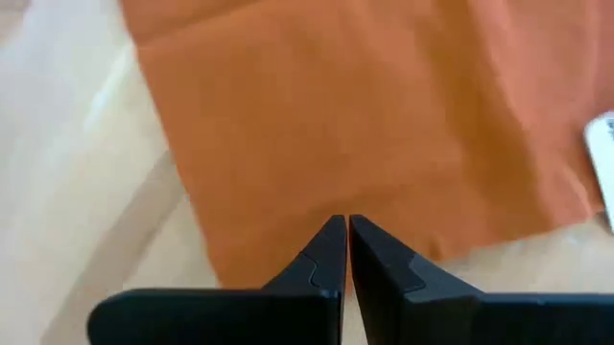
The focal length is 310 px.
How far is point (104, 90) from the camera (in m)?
0.116
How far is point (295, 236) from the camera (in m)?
0.115
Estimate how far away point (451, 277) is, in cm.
6.3
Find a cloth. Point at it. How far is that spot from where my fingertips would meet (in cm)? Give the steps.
Where the fingertips would meet: pixel (338, 230), depth ≈ 11.0 cm
Cloth: pixel (397, 110), depth ≈ 11.7 cm
Forward = object depth - fingertip depth = 11.7 - 11.0 = 0.7 cm
Right of the fingertips ≈ 2.3 cm
Down from the fingertips ≈ -4.4 cm
Total distance = √(forward² + right² + down²) = √(0.7² + 2.3² + (-4.4)²) = 5.0 cm
